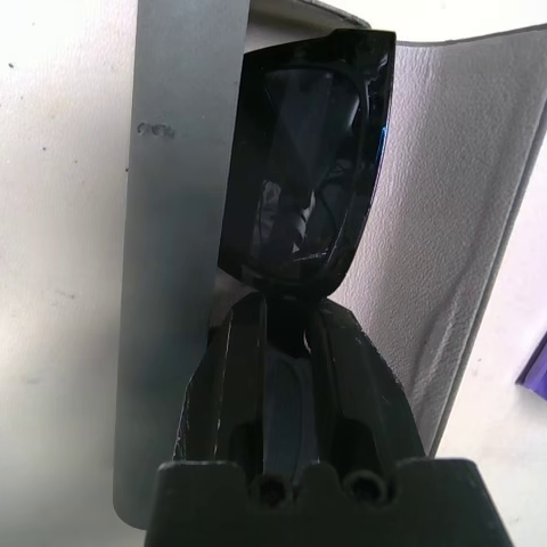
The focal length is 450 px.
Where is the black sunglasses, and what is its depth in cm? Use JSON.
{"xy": [308, 171], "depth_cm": 11.2}
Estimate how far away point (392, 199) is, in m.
0.142
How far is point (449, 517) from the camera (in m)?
0.055
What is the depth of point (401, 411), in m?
0.082
